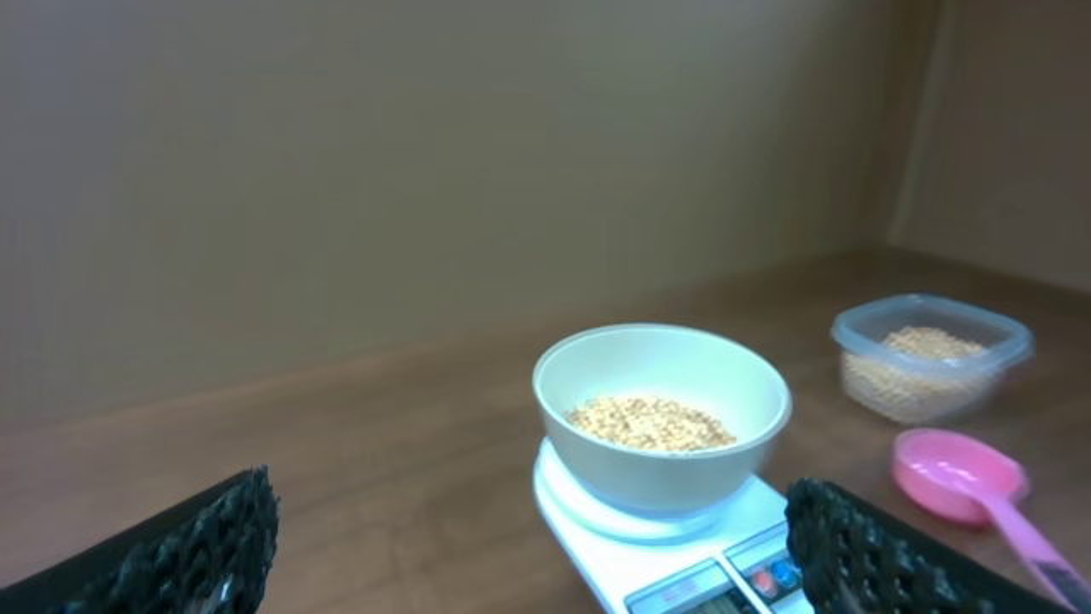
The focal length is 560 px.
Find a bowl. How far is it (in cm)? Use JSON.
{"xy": [675, 364], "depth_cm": 44.5}
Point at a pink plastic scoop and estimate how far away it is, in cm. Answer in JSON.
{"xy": [957, 476], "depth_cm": 39.9}
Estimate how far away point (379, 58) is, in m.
0.535
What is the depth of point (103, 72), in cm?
45.0
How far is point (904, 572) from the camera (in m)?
0.070
